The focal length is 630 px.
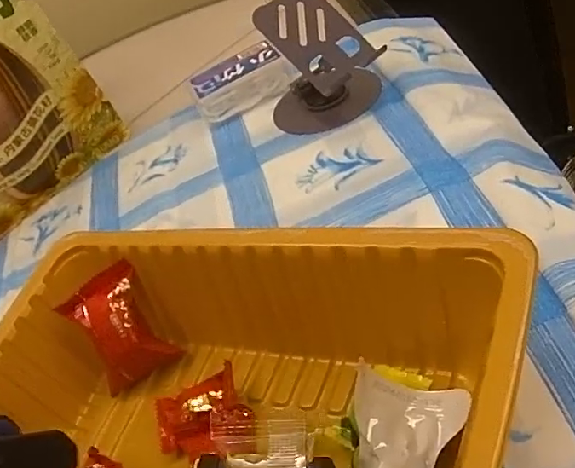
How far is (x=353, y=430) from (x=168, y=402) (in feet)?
0.372

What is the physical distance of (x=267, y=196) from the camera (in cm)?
43.5

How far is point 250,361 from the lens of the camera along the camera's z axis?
0.332m

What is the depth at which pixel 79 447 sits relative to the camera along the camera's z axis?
332mm

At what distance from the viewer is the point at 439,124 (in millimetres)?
419

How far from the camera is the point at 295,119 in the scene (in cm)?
49.2

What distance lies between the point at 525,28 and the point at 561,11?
4.377ft

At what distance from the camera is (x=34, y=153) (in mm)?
542

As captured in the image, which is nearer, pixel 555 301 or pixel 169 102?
pixel 555 301

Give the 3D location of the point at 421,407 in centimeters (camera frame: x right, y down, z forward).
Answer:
(5.6, 7.2, 25.6)

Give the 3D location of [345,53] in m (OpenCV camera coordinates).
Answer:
(0.042, -0.132, 0.451)

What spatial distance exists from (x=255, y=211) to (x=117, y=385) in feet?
0.489

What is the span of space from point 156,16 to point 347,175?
895 mm

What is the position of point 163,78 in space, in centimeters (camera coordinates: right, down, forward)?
(-13.2, -17.0, 66.6)

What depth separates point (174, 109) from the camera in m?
0.597

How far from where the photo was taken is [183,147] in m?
0.532

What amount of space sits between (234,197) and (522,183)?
19.9 cm

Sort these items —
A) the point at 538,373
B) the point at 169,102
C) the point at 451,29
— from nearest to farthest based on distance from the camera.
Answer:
the point at 538,373 → the point at 169,102 → the point at 451,29

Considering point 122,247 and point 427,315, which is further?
point 122,247

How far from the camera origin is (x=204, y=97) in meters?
0.519

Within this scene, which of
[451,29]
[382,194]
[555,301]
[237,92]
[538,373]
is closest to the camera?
[538,373]

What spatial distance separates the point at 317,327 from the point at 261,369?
0.041 m

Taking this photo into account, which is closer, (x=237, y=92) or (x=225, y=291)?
(x=225, y=291)
